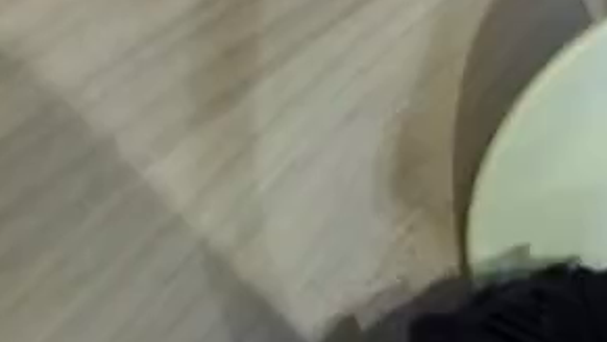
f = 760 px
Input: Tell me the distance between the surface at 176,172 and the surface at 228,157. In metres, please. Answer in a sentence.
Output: The distance separating the surface at 176,172 and the surface at 228,157 is roughly 0.011m.
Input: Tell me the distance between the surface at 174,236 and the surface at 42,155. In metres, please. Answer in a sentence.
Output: The distance separating the surface at 174,236 and the surface at 42,155 is roughly 0.025m.
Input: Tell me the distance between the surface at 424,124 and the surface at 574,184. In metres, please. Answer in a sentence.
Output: The distance separating the surface at 424,124 and the surface at 574,184 is roughly 0.044m.
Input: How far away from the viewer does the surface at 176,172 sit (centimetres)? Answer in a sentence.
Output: The camera sees the surface at 176,172 at a depth of 12.2cm.
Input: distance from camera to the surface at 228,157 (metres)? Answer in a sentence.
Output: The surface at 228,157 sits 0.129m from the camera.
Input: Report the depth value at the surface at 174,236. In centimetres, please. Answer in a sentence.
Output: From the viewpoint of this photo, the surface at 174,236 is 12.3cm away.
